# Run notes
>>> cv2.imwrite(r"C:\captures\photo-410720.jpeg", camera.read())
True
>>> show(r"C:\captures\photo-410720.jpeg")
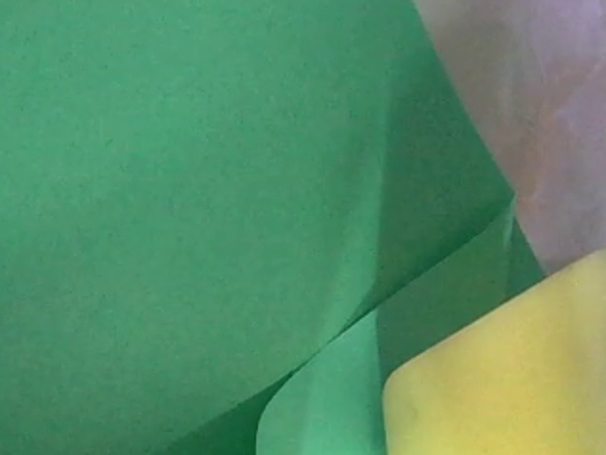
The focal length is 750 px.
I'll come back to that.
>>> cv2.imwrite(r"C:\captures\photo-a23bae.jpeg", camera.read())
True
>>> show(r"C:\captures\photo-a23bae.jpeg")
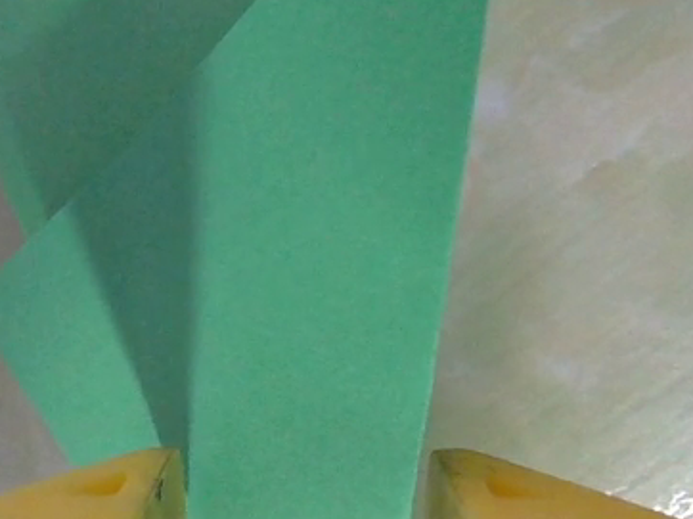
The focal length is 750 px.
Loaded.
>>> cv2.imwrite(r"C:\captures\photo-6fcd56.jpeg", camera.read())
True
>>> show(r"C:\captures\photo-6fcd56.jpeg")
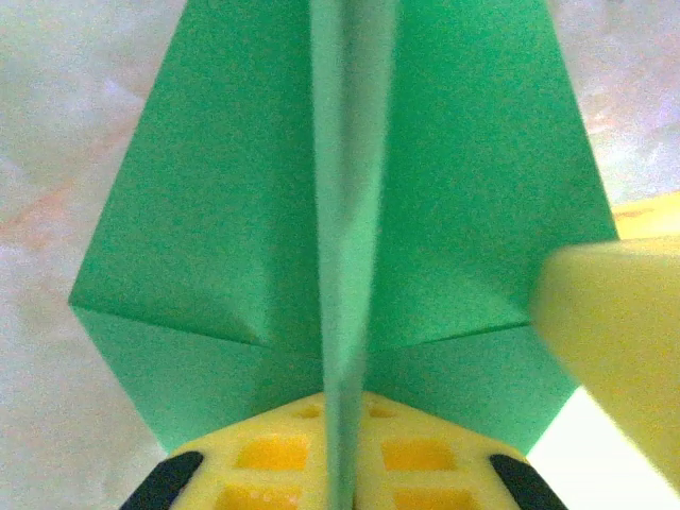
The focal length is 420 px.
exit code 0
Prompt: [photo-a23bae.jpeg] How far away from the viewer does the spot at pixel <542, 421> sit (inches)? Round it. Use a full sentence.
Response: The z-distance from the camera to the spot at pixel <542, 421> is 5 inches.

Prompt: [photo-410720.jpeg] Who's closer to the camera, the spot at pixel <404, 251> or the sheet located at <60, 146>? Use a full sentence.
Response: Of the sheet located at <60, 146> and the spot at pixel <404, 251>, the one nearer the lens is the sheet located at <60, 146>.

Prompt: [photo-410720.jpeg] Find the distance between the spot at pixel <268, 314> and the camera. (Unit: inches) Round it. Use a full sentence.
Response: Measured from the camera, the spot at pixel <268, 314> is 4 inches away.

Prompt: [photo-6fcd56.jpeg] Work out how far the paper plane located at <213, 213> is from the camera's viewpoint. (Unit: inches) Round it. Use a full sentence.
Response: By my estimate, the paper plane located at <213, 213> is 3 inches from the camera.

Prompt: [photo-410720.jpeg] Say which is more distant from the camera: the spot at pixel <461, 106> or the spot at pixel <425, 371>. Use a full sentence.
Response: Between the spot at pixel <461, 106> and the spot at pixel <425, 371>, the one lying at greater depth is the spot at pixel <461, 106>.

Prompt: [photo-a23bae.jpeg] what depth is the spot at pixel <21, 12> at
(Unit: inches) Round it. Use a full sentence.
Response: The spot at pixel <21, 12> lies at roughly 5 inches from the camera.

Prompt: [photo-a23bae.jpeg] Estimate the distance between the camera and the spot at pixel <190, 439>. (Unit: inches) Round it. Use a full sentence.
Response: Seen from the camera, the spot at pixel <190, 439> lies at a depth of 4 inches.

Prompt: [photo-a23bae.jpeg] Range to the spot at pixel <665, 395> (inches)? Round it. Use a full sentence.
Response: In camera coordinates, the spot at pixel <665, 395> has a depth of 4 inches.

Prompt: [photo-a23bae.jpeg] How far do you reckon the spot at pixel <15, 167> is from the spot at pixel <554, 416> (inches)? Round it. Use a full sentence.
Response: In the real scene, the spot at pixel <15, 167> and the spot at pixel <554, 416> are separated by 4 inches, point to point.

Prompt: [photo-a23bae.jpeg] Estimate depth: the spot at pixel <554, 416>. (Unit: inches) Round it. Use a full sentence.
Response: Relative to the camera, the spot at pixel <554, 416> sits at a depth of 4 inches.

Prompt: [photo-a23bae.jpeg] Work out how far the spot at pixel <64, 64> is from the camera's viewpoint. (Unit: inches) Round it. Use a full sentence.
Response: The camera sees the spot at pixel <64, 64> at a depth of 5 inches.

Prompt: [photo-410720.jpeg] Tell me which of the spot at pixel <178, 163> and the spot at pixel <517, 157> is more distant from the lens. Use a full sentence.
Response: Comparing the spot at pixel <178, 163> with the spot at pixel <517, 157>, the object at greater depth is the spot at pixel <517, 157>.

